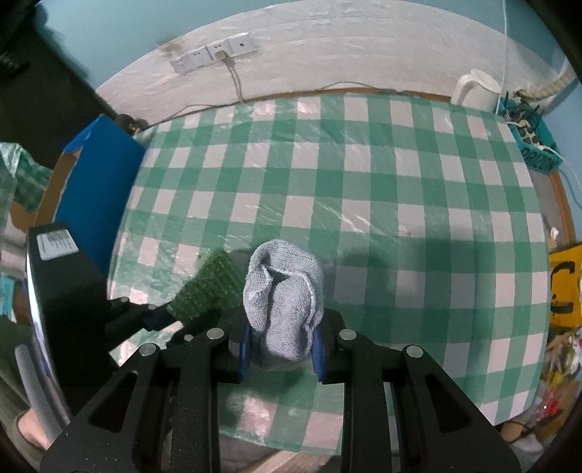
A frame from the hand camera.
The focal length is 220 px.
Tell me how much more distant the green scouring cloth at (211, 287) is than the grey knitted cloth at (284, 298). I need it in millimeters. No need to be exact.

89 mm.

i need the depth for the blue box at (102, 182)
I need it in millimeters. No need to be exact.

247 mm.

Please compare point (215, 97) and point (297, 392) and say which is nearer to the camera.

Point (297, 392).

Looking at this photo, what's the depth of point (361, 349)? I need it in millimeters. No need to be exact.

69 mm.

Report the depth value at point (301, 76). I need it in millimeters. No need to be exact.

681 mm.

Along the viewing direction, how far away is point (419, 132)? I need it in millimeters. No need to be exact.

218 mm.

